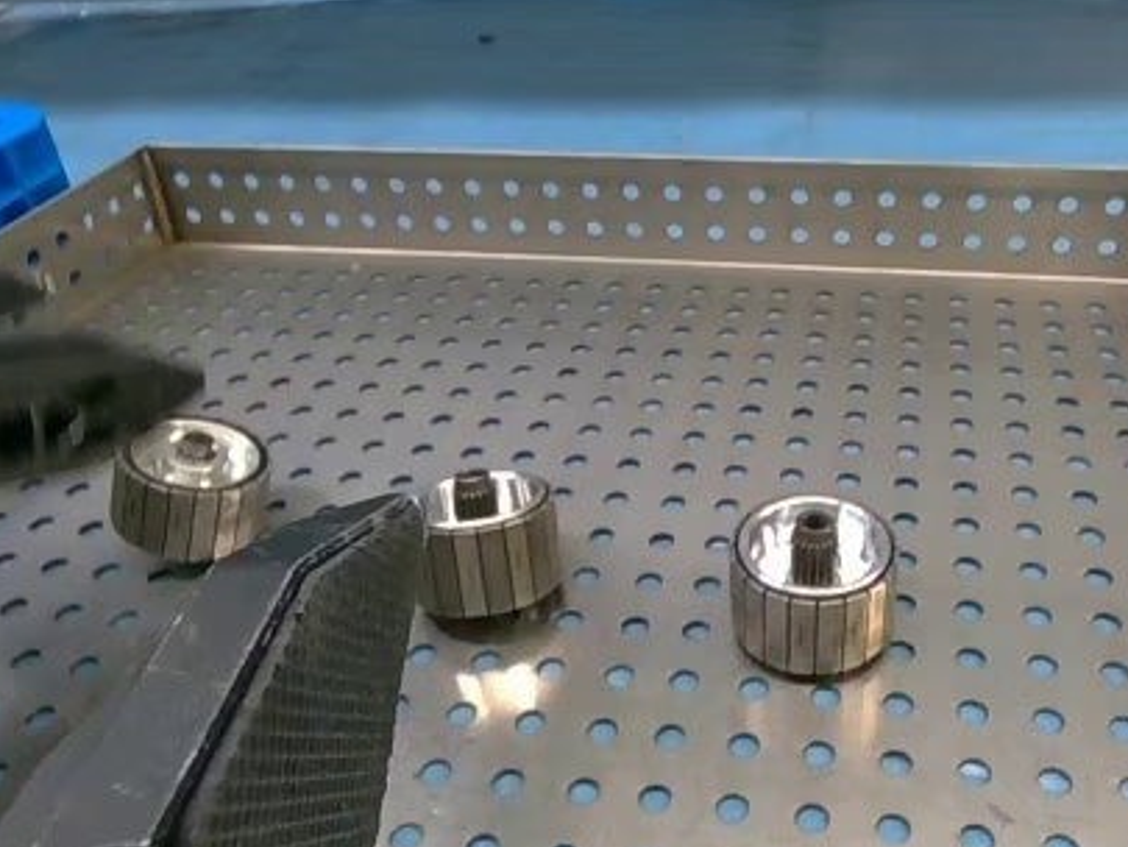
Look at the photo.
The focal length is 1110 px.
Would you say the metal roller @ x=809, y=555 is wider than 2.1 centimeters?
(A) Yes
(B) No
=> (A) Yes
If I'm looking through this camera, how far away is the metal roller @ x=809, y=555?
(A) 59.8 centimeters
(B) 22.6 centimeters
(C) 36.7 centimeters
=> (B) 22.6 centimeters
